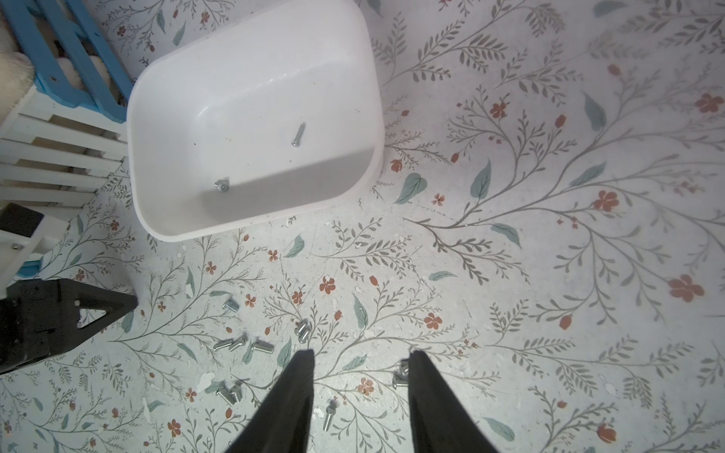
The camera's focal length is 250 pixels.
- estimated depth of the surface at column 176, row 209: 10.7 inches
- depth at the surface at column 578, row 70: 8.1 inches
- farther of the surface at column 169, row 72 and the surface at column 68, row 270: the surface at column 68, row 270
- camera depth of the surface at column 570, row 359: 7.9 inches
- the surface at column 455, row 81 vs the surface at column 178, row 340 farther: the surface at column 178, row 340
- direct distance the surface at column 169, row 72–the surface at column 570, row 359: 16.9 inches
